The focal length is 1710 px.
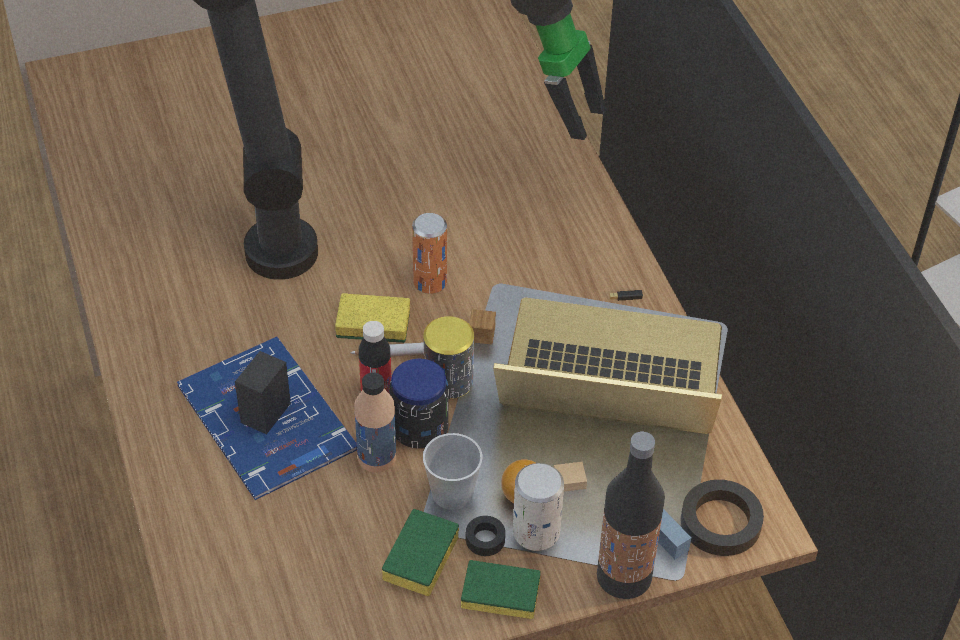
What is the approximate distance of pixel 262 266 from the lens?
268.1 centimetres

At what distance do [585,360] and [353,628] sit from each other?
56.5cm

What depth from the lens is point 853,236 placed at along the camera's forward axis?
2628 mm

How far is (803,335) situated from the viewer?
2899 millimetres

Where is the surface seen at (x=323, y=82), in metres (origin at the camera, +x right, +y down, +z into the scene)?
(-0.277, -0.420, 3.018)

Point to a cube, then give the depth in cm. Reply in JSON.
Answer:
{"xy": [483, 325], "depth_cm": 259.0}

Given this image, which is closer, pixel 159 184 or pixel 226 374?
pixel 226 374

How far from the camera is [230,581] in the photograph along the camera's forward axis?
232.8 centimetres

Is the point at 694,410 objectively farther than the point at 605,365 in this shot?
No

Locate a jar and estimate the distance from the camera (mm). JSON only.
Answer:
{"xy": [419, 402], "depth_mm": 2401}

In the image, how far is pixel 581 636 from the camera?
3.281m

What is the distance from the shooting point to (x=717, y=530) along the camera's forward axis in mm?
2394

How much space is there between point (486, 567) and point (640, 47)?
1366 mm

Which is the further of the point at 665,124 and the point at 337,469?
the point at 665,124

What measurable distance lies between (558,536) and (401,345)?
1.350ft

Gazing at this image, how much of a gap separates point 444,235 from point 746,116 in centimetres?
63.7

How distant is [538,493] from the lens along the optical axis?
2.280 metres

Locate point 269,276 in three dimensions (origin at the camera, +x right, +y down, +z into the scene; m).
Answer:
(-0.332, -0.069, 2.693)

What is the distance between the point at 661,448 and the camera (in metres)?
2.486
